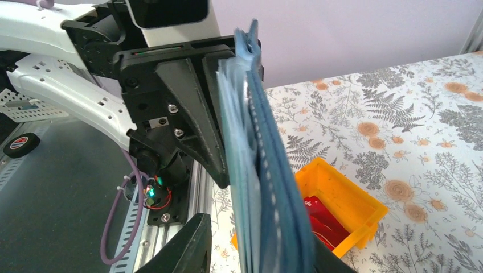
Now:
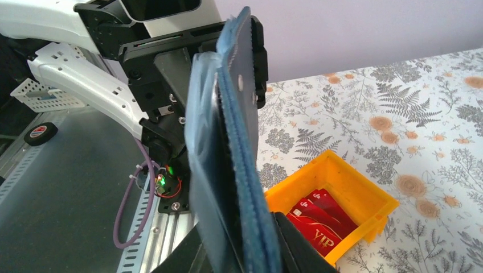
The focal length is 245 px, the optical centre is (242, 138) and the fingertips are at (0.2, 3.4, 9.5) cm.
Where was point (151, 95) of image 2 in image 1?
[145, 105]
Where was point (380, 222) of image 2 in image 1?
[371, 229]
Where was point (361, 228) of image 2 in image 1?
[353, 235]
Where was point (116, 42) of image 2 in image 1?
[105, 60]
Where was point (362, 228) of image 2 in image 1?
[354, 235]
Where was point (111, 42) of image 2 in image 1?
[100, 60]
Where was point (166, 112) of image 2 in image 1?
[156, 124]
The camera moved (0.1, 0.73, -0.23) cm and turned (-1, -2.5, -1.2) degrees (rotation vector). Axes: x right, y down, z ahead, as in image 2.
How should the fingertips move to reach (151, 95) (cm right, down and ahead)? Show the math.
In image 1: (145, 105)
Lens distortion: small
Corrected for the turn = (145, 105) rotated by (1, 2.5, 1.2) degrees = (158, 99)
Parallax in x = 158 - 151 = 7 px, too small to triangulate
Depth by eye ≈ 17.7 cm
Right of the camera = (x - centre x) × depth / focal length = (151 - 242) × 17.7 / 245 = -6.6 cm
Down from the camera = (y - centre y) × depth / focal length = (95 - 138) × 17.7 / 245 = -3.1 cm
From the fingertips = (right, down, depth) - fingertips = (-6.6, -3.1, 17.7) - (0.2, 3.4, 9.5) = (-6.8, -6.5, 8.2) cm
Between the fingers? no
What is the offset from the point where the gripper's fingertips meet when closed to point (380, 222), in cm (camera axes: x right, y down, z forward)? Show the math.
In image 1: (371, 229)
Lens distortion: small
Corrected for the turn = (371, 229) rotated by (1, 2.5, 1.2) degrees = (382, 229)
Parallax in y = 229 - 222 = 7 px, too small to triangulate
Depth by eye ≈ 29.5 cm
Right of the camera ≈ 16.8 cm
Down from the camera ≈ 10.2 cm
From the fingertips = (right, down, depth) - fingertips = (16.8, 10.2, 29.5) - (0.2, 3.4, 9.5) = (16.6, 6.8, 20.0) cm
Between the fingers? no
